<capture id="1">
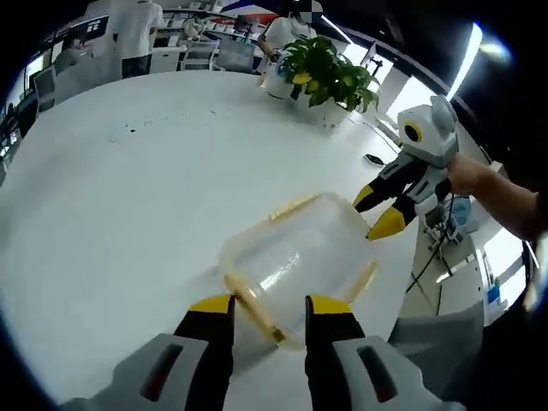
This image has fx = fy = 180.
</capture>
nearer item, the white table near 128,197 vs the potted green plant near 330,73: The white table.
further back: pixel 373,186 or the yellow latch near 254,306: Pixel 373,186.
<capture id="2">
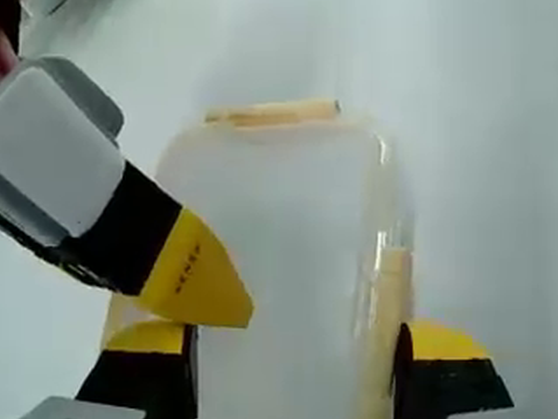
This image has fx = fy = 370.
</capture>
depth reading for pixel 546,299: 15.0 cm.
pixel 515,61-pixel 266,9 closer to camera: Pixel 515,61.
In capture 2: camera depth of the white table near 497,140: 18.8 cm.
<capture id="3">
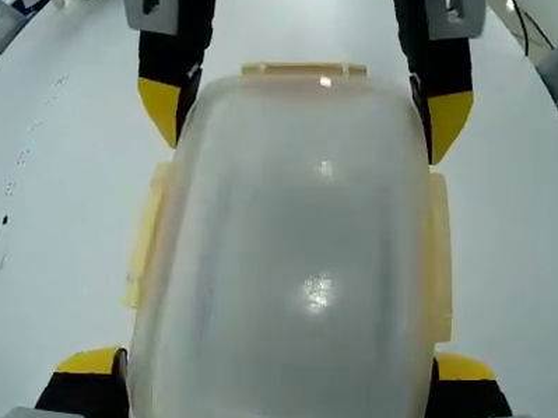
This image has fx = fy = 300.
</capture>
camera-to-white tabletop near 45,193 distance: 22.8 cm.
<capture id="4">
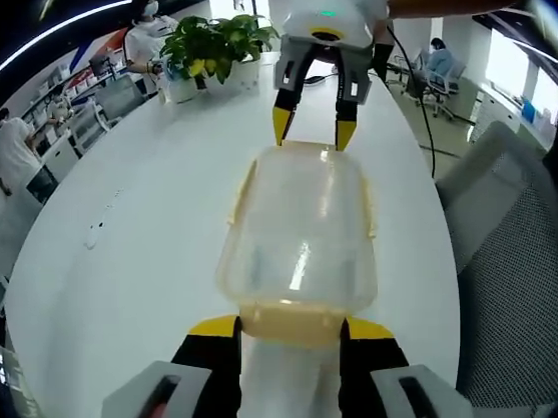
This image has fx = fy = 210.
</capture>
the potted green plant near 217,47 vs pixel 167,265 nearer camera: Pixel 167,265.
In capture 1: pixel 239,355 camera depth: 13.8 cm.
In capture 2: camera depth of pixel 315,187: 22.3 cm.
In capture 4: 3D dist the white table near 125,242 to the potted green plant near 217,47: 57.6 cm.
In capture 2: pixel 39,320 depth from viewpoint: 27.5 cm.
